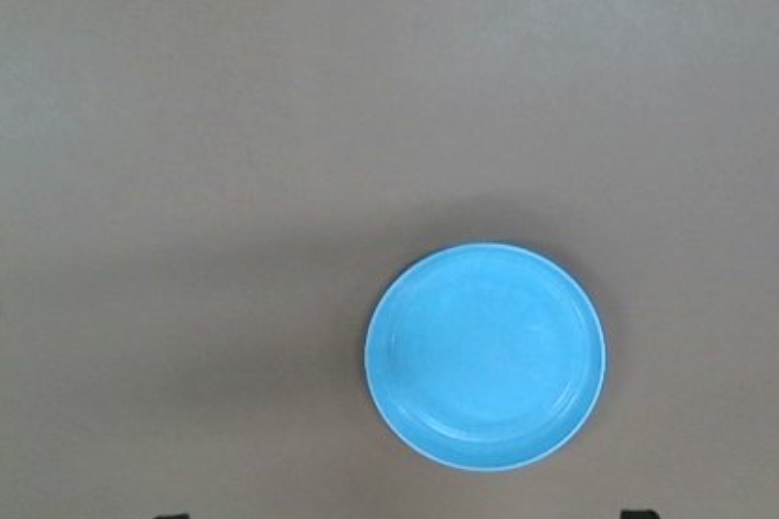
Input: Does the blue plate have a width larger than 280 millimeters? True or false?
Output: false
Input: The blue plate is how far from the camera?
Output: 616 millimeters
